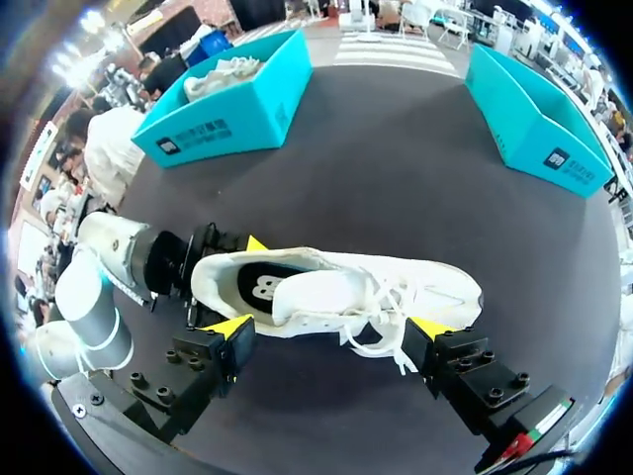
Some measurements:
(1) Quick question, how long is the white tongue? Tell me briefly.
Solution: It's 6.9 cm long.
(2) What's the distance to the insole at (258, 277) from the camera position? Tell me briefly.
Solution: I'd say 22.1 cm.
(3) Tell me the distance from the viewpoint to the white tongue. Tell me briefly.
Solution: Maybe 14.8 cm.
